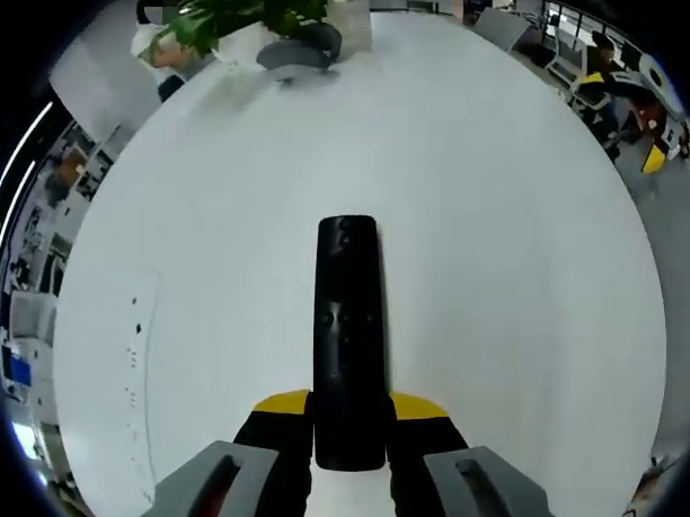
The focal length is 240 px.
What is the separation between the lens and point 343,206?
7.19 inches

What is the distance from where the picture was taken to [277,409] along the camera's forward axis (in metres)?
0.08

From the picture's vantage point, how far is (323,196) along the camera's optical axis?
0.19 m

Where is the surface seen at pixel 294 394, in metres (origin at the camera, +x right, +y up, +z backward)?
(-0.023, -0.060, -0.092)

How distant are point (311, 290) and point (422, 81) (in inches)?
12.44

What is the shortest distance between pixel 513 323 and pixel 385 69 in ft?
1.25

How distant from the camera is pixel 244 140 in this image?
9.90 inches

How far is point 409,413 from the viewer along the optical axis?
0.08 metres

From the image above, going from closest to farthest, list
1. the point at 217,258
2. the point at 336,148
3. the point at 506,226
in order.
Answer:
the point at 506,226 < the point at 217,258 < the point at 336,148

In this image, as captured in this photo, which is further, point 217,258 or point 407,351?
point 217,258

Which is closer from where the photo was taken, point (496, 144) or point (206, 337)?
point (206, 337)

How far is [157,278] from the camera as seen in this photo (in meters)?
0.19

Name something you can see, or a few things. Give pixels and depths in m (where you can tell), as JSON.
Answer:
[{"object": "person", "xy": [601, 59]}, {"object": "white table", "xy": [510, 243], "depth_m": 0.148}, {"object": "long black remote control", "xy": [347, 328], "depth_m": 0.117}]

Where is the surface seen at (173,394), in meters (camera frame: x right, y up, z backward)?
(-0.153, -0.116, -0.142)

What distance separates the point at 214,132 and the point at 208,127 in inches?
1.49

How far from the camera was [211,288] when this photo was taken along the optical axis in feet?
0.57

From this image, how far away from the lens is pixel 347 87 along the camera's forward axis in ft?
0.88

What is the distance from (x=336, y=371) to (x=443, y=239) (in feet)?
0.37
